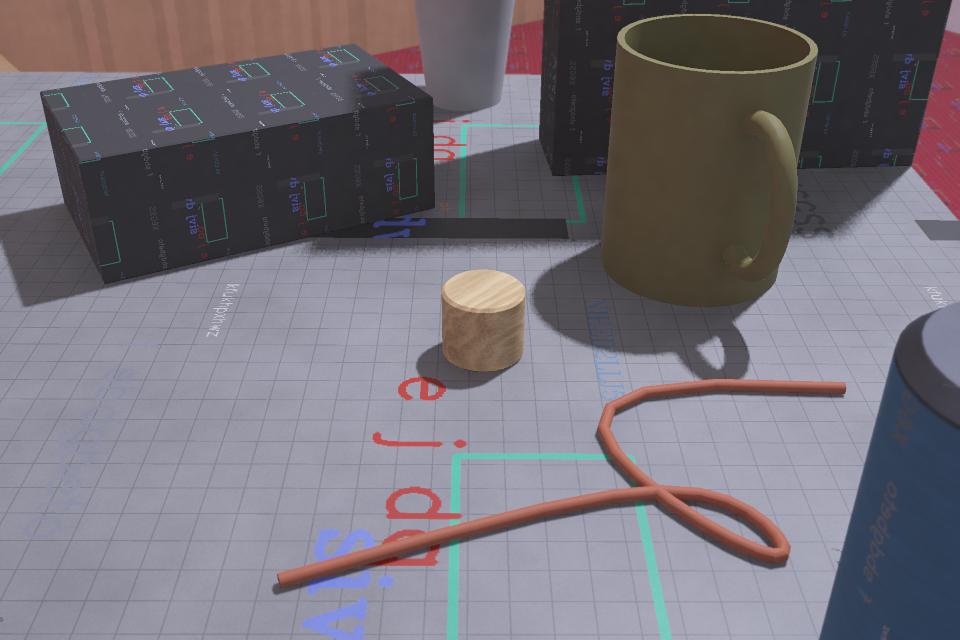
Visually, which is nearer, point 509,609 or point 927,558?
point 927,558

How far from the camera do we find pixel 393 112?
51.1 centimetres

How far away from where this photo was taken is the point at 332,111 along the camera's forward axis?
49.9cm

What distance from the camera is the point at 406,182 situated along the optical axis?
0.534 m

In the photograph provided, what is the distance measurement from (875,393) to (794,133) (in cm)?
11.3

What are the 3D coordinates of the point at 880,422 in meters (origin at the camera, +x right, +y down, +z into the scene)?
(0.079, 0.020, 0.207)

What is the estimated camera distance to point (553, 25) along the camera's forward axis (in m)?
0.560

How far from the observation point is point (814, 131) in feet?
1.921

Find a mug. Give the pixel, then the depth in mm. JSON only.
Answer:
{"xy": [704, 156], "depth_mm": 430}

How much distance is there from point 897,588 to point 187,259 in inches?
14.65

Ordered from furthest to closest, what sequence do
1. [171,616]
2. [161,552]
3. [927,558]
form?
[161,552], [171,616], [927,558]

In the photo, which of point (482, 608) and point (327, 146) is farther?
point (327, 146)

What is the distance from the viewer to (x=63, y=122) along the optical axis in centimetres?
48.4

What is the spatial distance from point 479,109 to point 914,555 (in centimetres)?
51.4

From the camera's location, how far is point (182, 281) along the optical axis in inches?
19.04

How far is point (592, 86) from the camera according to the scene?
56.0 centimetres

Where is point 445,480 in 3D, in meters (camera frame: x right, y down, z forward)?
(-0.012, 0.056, 0.366)

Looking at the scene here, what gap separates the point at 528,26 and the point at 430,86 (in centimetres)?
343.7
